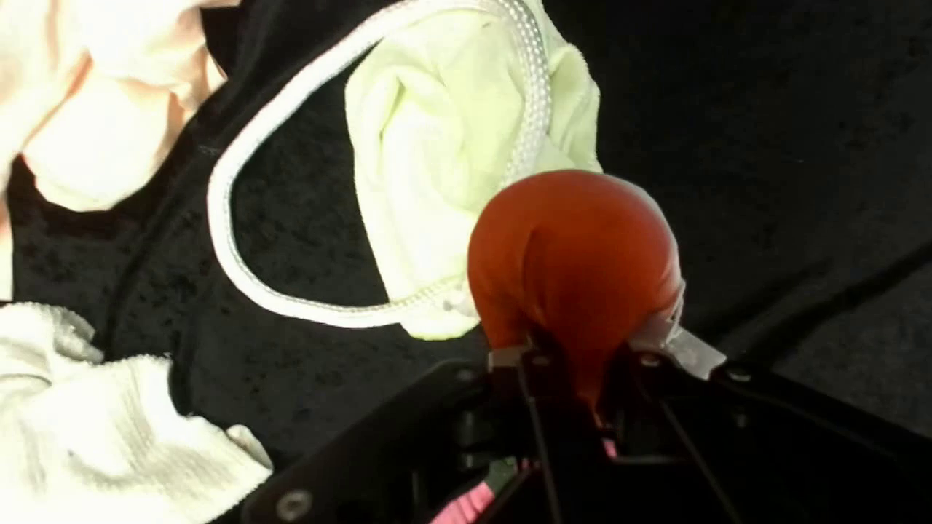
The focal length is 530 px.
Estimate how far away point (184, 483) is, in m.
0.347
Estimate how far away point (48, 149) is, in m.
0.336
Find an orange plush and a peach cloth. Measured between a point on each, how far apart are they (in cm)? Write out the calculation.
Orange plush: pixel (574, 257), depth ≈ 14.6 cm
Peach cloth: pixel (111, 73), depth ≈ 31.1 cm
Offset in the image plane ≈ 26.1 cm
Depth offset = 31.1 − 14.6 = 16.5 cm
Straight-line distance = √(offset in the image plane² + depth offset²) = √(26.1² + 16.5²) = 30.9 cm
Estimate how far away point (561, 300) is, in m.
0.146
